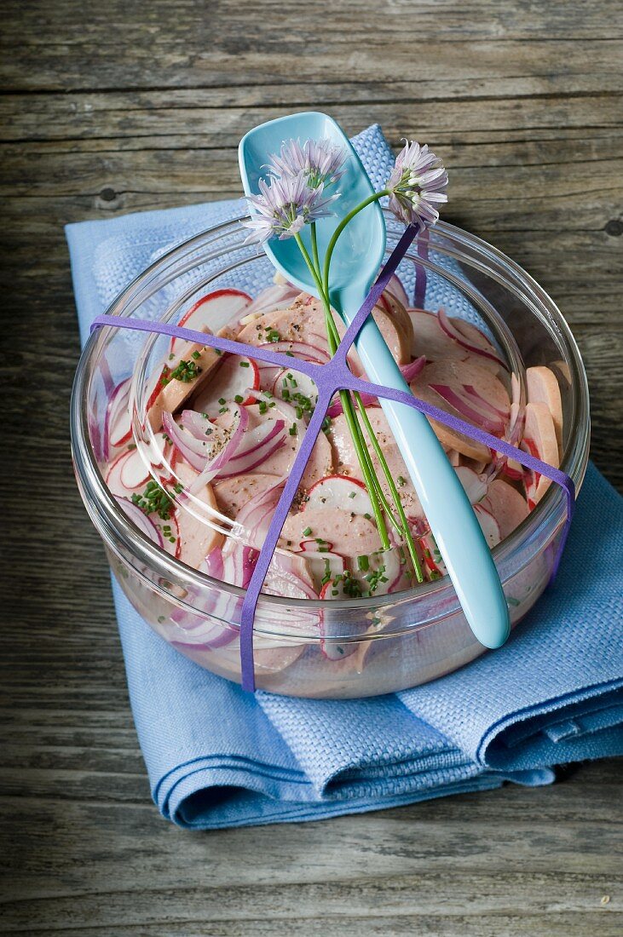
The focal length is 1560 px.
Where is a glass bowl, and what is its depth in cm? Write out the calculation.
Pixel: (319, 624)
Edge pixels: (142, 612), (558, 313)
Size in the image = √((558 - 142)² + (612 - 313)²) = 512 px
Physical size ≈ 20.3 cm
Distance from the camera = focal length × physical size / size in the image = 1560 × 20.3 / 512 = 61.9 cm
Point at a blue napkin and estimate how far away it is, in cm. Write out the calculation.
Pixel: (395, 731)
Edge pixels: (66, 230), (498, 783)
Size in the image = √((498 - 66)² + (783 - 230)²) = 702 px
Physical size ≈ 28.6 cm
Distance from the camera = focal length × physical size / size in the image = 1560 × 28.6 / 702 = 63.6 cm
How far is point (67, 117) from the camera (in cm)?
83.7
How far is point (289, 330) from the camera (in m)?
0.611
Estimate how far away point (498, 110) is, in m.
0.832
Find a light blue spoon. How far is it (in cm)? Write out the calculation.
Pixel: (380, 363)
Edge pixels: (283, 119), (500, 644)
Size in the image = √((500 - 283)² + (644 - 119)²) = 568 px
Physical size ≈ 20.6 cm
Distance from the camera = focal length × physical size / size in the image = 1560 × 20.6 / 568 = 56.6 cm
